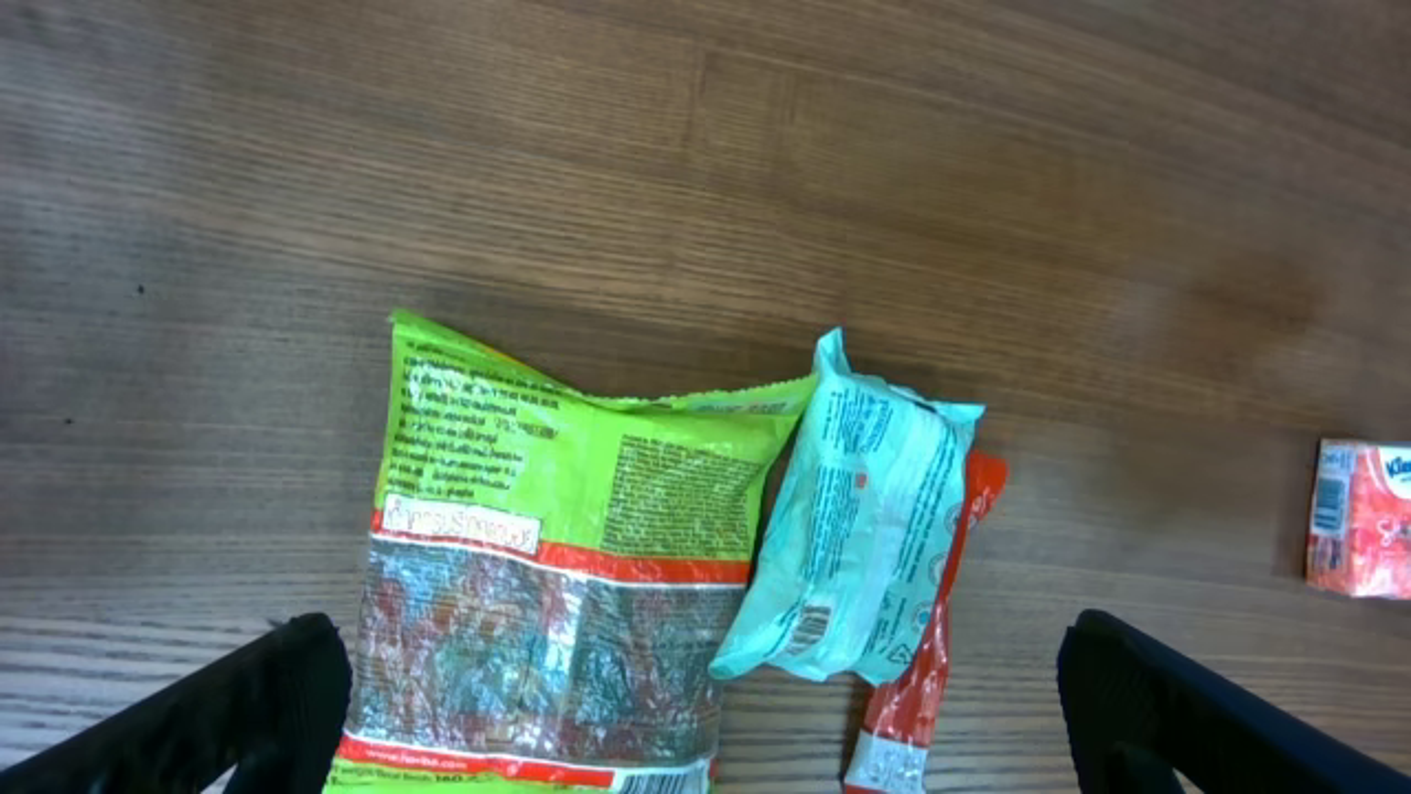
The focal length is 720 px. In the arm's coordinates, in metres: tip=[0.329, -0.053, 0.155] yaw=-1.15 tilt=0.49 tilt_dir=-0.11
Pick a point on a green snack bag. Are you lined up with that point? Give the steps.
Green snack bag: at (565, 503)
Going straight down, the gripper lands at: (589, 488)
Gap right in the image ≈ -0.007 m
Gap up in the image ≈ -0.006 m
Image right, in the arm's axes = (cos(yaw), sin(yaw)) = (cos(-1.15), sin(-1.15)) = (0.408, -0.913)
Image up, in the arm's axes = (-sin(yaw), cos(yaw)) = (0.913, 0.408)
Move = gap right · image right + gap up · image up = -0.007 · (0.408, -0.913) + (-0.006) · (0.913, 0.408) = (-0.008, 0.004) m
Target = tip + move = (0.329, -0.053) + (-0.008, 0.004) = (0.321, -0.049) m
Length of the move = √((-0.008)² + 0.004²) = 0.009 m
Lined up (within 0.02 m)? 0.009 < 0.02, so yes
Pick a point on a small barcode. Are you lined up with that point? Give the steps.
Small barcode: at (816, 616)
Going straight down, the gripper lands at: (589, 488)
Gap right in the image ≈ 0.077 m
Gap up in the image ≈ -0.045 m
Image right, in the arm's axes = (cos(yaw), sin(yaw)) = (cos(-1.15), sin(-1.15)) = (0.408, -0.913)
Image up, in the arm's axes = (-sin(yaw), cos(yaw)) = (0.913, 0.408)
Move = gap right · image right + gap up · image up = 0.077 · (0.408, -0.913) + (-0.045) · (0.913, 0.408) = (-0.010, -0.089) m
Target = tip + move = (0.329, -0.053) + (-0.010, -0.089) = (0.319, -0.142) m
Length of the move = √((-0.010)² + (-0.089)²) = 0.090 m
Lined up (within 0.02 m)? 0.090 ≥ 0.02, so no
